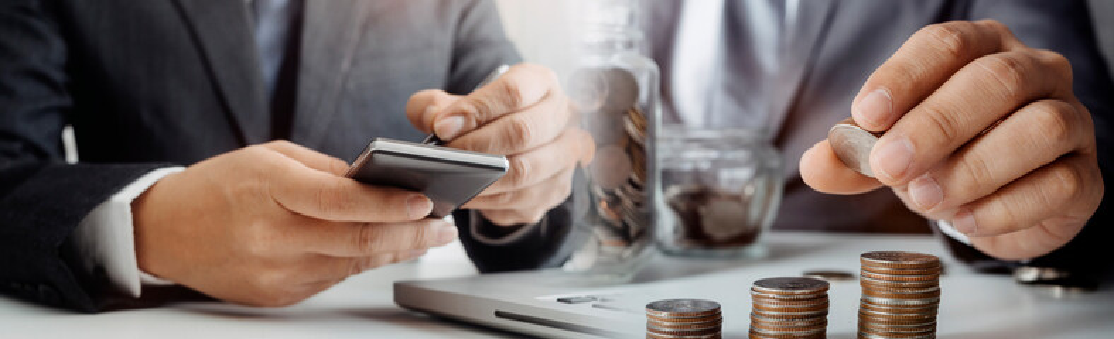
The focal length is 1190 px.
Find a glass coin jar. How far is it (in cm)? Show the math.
Pixel: (716, 191)
Endpoints: (701, 254), (730, 129)
Apparent span = √((730 − 701)² + (254 − 129)²) = 128 px
Actual span ≈ 7.9 cm
Depth = focal length × actual span ÷ apparent span = 1190 × 7.9 ÷ 128 = 73.4 cm
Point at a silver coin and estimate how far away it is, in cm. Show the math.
Pixel: (790, 286)
Endpoints: (752, 287), (827, 286)
Apparent span = √((827 − 752)² + (287 − 286)²) = 75 px
Actual span ≈ 2.6 cm
Depth = focal length × actual span ÷ apparent span = 1190 × 2.6 ÷ 75 = 41.3 cm
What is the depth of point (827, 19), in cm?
64.9
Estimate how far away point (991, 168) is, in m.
0.46
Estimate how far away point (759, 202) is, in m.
0.73
